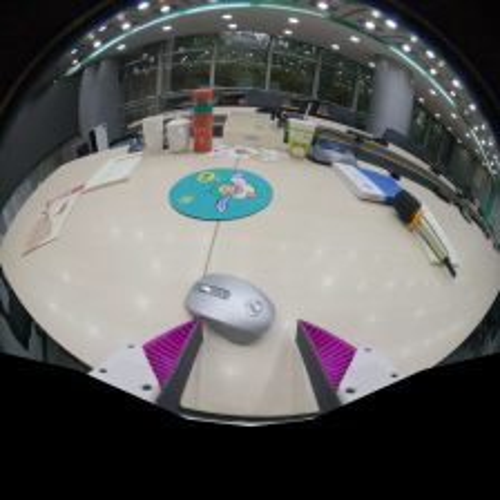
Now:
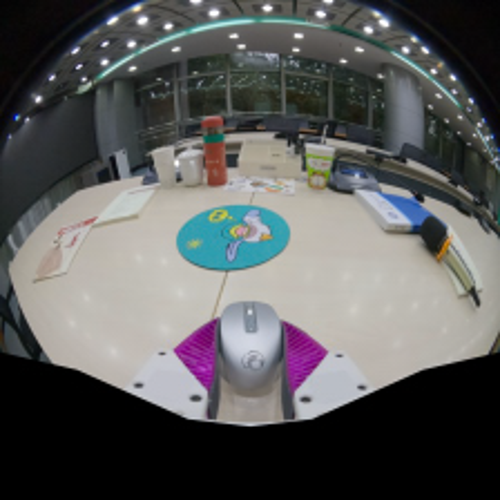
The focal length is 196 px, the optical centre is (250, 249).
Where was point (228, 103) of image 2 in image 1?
[211, 78]
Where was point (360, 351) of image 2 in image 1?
[340, 290]
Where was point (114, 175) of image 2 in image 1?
[93, 149]
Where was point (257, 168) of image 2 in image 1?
[241, 138]
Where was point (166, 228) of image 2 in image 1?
[156, 188]
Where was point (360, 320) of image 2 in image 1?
[337, 265]
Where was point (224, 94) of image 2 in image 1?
[208, 70]
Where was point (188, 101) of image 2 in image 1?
[171, 76]
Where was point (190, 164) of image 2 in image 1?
[179, 131]
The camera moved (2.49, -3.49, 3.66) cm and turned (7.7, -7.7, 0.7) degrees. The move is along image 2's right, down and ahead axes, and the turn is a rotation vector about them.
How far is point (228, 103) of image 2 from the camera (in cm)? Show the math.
Match in image 1: (211, 78)
Lens distortion: too large to triangulate
Depth by eye: about 392.3 cm
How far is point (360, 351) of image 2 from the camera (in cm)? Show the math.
Match in image 1: (340, 290)
Lens distortion: too large to triangulate
Depth by eye: about 17.8 cm
